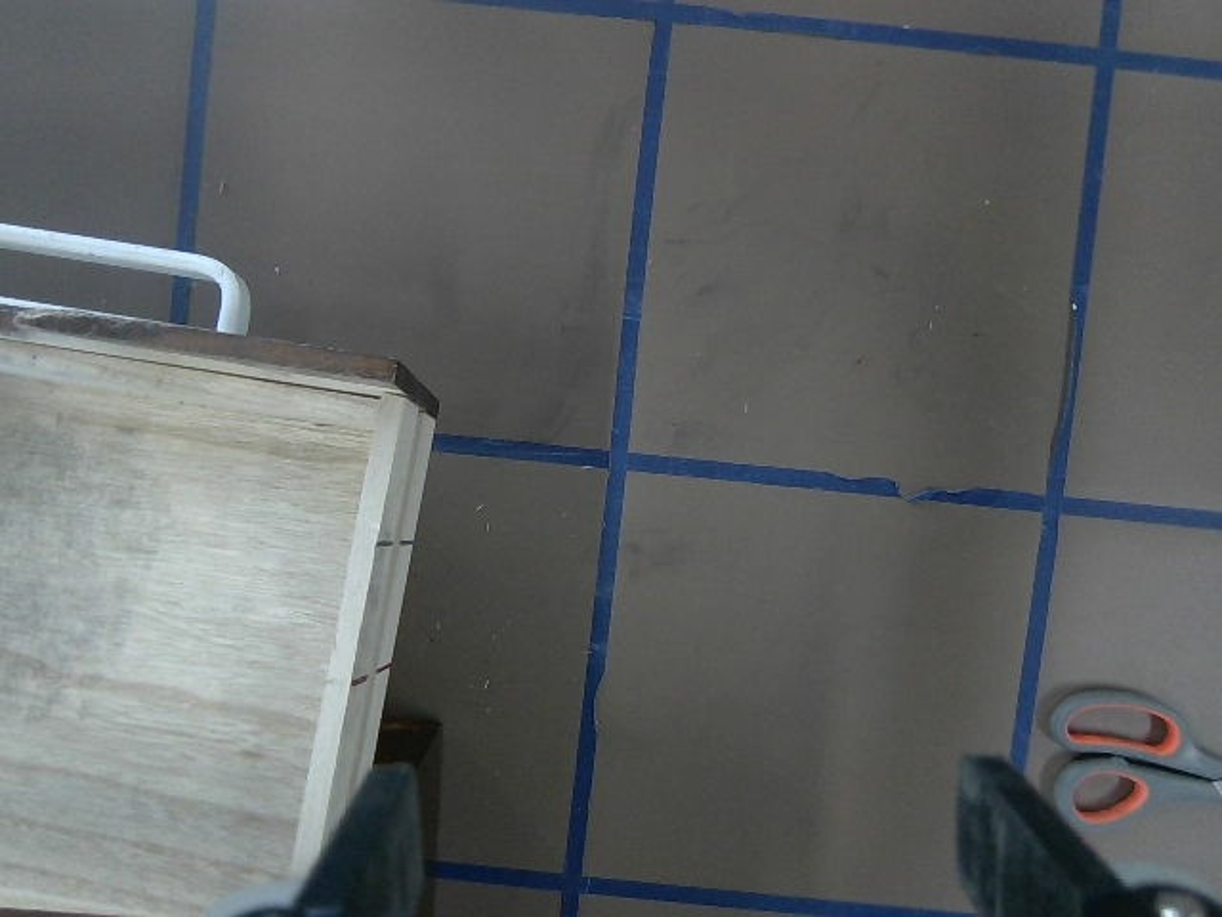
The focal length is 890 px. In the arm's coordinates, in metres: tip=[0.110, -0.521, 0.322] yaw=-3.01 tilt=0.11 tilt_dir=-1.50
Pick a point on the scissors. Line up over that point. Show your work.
Scissors: at (1156, 768)
Where the gripper would land: (640, 571)
Error right in the image ≈ 0.280 m
Error up in the image ≈ -0.116 m
Image right, in the arm's axes = (cos(yaw), sin(yaw)) = (cos(-3.01), sin(-3.01)) = (-0.991, -0.131)
Image up, in the arm's axes = (-sin(yaw), cos(yaw)) = (0.131, -0.991)
Move = error right * image right + error up * image up = 0.280 * (-0.991, -0.131) + (-0.116) * (0.131, -0.991) = (-0.293, 0.078) m
Target = tip + move = (0.110, -0.521) + (-0.293, 0.078) = (-0.183, -0.443) m
Distance to move = sqrt((-0.293)^2 + 0.078^2) = 0.303 m
Already lined up (within 0.02 m)? 0.303 >= 0.02, so no
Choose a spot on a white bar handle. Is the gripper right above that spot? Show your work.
White bar handle: at (27, 239)
Where the gripper would land: (640, 571)
Error right in the image ≈ -0.250 m
Error up in the image ≈ 0.157 m
Image right, in the arm's axes = (cos(yaw), sin(yaw)) = (cos(-3.01), sin(-3.01)) = (-0.991, -0.131)
Image up, in the arm's axes = (-sin(yaw), cos(yaw)) = (0.131, -0.991)
Move = error right * image right + error up * image up = -0.250 * (-0.991, -0.131) + 0.157 * (0.131, -0.991) = (0.268, -0.123) m
Target = tip + move = (0.110, -0.521) + (0.268, -0.123) = (0.378, -0.644) m
Distance to move = sqrt(0.268^2 + (-0.123)^2) = 0.295 m
Lined up (within 0.02 m)? 0.295 >= 0.02, so no
